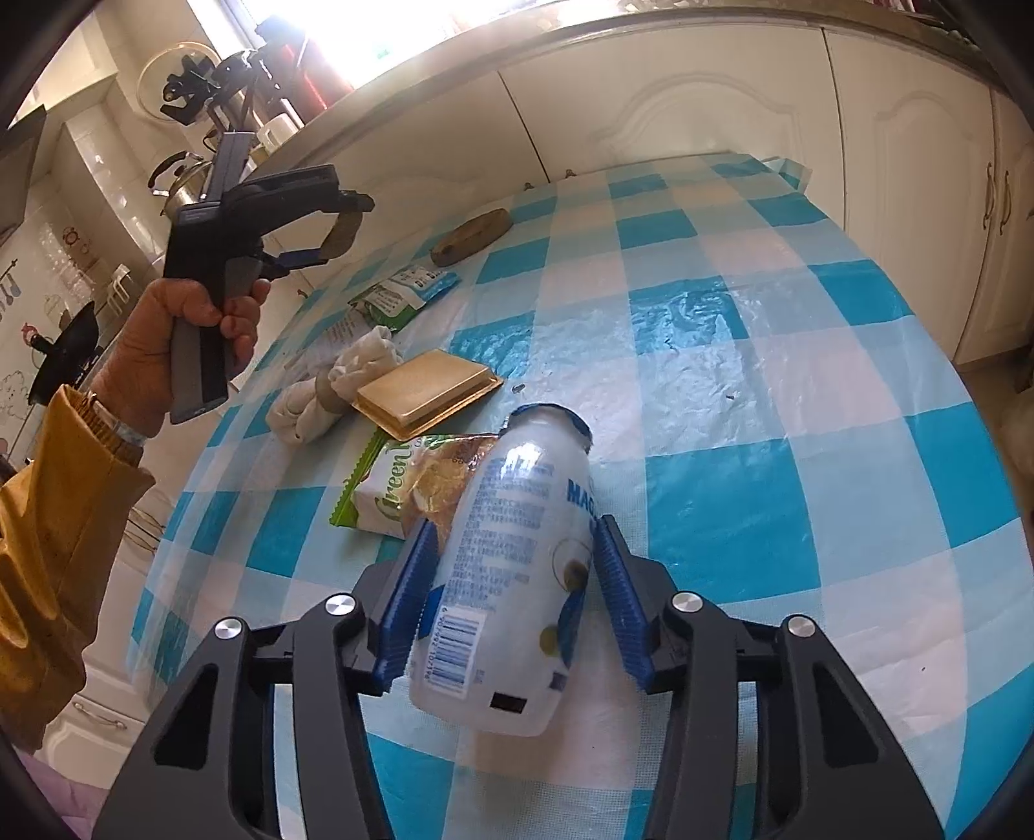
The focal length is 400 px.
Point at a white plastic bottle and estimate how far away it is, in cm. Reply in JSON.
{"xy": [493, 649], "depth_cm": 7.9}
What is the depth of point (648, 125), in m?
0.335
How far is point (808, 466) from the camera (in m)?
0.111
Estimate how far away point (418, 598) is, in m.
0.091
